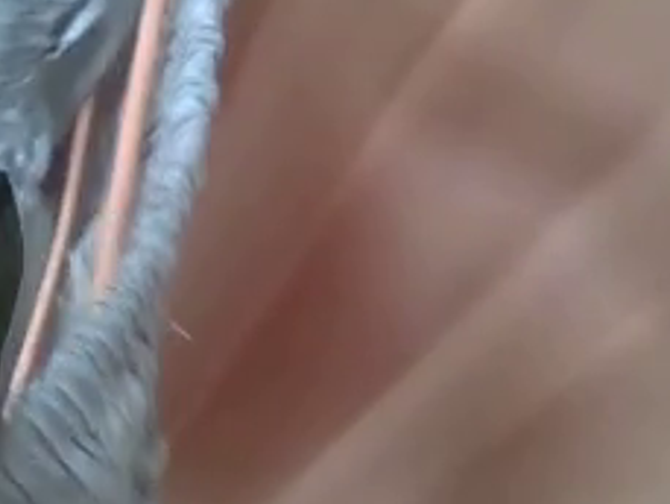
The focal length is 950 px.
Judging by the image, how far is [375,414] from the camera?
0.709m

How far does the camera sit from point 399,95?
488 millimetres

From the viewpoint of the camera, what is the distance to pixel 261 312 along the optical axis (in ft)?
2.144

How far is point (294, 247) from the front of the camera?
59.6 centimetres

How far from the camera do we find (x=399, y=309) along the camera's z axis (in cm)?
61.5

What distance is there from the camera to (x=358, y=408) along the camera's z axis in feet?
2.322

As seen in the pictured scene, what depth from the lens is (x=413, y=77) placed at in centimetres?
47.7

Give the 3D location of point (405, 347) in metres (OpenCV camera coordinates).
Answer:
(0.046, 0.064, 0.640)

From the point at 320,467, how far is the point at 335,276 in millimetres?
236

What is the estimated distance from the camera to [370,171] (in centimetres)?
53.4

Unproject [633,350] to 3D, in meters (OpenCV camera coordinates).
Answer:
(0.179, 0.059, 0.578)

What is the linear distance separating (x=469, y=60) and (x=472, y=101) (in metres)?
0.025

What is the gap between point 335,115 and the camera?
1.674 feet

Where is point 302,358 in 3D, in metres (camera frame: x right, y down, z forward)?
(-0.024, 0.077, 0.678)
